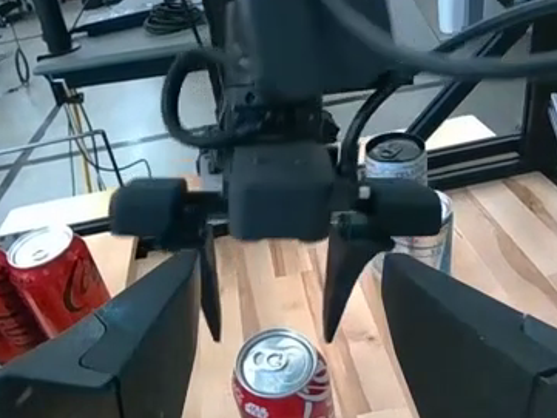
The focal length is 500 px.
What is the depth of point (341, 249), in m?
0.293
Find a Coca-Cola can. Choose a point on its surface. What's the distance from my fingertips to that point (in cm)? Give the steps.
Where the fingertips would meet: pixel (293, 272), depth ≈ 11.0 cm
Coca-Cola can: pixel (281, 383), depth ≈ 31.2 cm
Ahead = object depth - fingertip depth = 31.2 - 11.0 = 20.2 cm
Right of the fingertips ≈ 1.2 cm
Down from the fingertips ≈ 10.5 cm
Distance = sqrt(ahead^2 + right^2 + down^2) = sqrt(20.2^2 + 1.2^2 + 10.5^2) = 22.8 cm
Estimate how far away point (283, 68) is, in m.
0.197
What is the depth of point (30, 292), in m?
0.398
